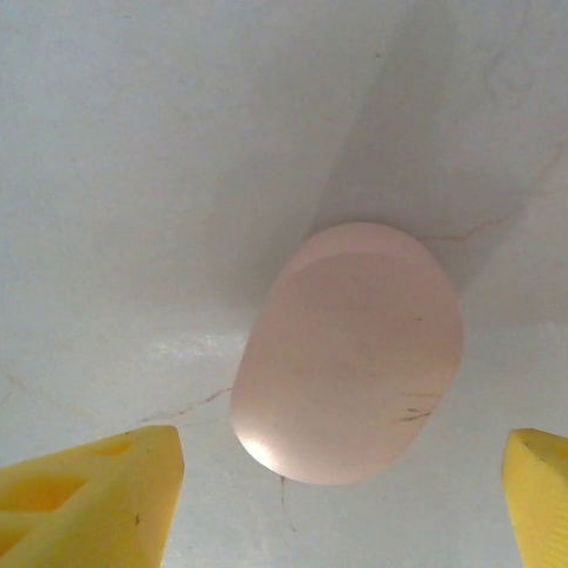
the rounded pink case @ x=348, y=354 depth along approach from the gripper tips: 0.3 inches
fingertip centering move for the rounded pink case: right: 0.0 inches and up: 0.7 inches
